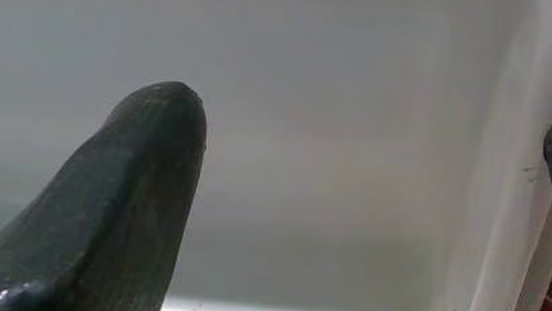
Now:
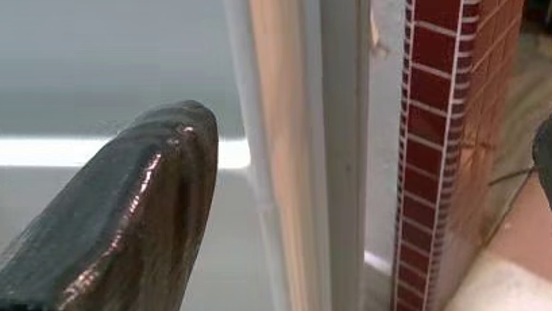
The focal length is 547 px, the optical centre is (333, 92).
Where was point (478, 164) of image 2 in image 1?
out of view
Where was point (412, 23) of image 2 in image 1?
out of view
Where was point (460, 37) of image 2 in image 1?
out of view
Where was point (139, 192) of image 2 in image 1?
on the gripper
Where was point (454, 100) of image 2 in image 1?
out of view
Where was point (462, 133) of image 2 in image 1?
out of view
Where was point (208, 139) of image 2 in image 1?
on the gripper
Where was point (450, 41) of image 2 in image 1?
out of view
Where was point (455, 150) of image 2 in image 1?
out of view
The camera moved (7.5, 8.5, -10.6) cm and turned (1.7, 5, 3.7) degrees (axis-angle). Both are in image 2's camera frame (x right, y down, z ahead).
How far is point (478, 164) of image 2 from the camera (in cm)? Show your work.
Match in image 1: out of view, so can't triangulate
Depth ≈ 76.5 cm
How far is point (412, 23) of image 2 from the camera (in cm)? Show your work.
Match in image 1: out of view, so can't triangulate
Depth ≈ 57.8 cm
